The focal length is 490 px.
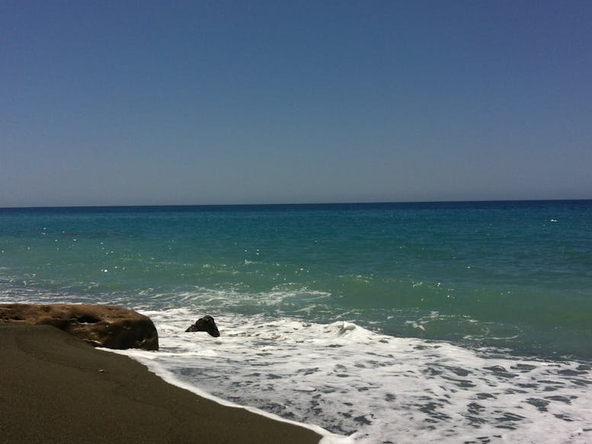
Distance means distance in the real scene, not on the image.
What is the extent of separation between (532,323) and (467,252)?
39.2 ft

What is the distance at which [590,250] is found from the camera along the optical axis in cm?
2106

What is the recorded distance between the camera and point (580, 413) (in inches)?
197

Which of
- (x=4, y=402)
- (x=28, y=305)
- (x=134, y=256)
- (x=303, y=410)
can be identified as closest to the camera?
(x=4, y=402)

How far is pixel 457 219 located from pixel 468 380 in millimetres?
56722

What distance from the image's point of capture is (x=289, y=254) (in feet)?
71.9

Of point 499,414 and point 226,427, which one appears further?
point 499,414

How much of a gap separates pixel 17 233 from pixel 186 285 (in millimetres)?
33789

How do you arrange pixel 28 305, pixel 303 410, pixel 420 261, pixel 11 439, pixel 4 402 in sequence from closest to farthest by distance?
1. pixel 11 439
2. pixel 4 402
3. pixel 303 410
4. pixel 28 305
5. pixel 420 261

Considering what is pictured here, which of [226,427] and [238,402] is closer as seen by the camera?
[226,427]

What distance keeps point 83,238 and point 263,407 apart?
113 feet

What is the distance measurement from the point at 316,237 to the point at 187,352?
2534 cm

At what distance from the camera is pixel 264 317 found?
10.0m

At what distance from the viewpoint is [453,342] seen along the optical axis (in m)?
8.20

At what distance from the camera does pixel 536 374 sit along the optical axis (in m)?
6.47

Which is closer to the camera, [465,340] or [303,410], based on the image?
[303,410]

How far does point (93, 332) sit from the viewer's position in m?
6.80

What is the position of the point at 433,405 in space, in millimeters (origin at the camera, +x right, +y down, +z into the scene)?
(1467, 1957, 5161)

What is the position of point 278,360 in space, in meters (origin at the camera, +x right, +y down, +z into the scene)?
(-0.25, 1.94, 6.79)

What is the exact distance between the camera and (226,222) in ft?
208

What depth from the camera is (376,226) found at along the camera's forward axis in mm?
46892

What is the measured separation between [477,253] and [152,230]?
1298 inches

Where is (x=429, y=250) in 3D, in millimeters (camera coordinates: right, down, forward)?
(5988, 1323, 22134)
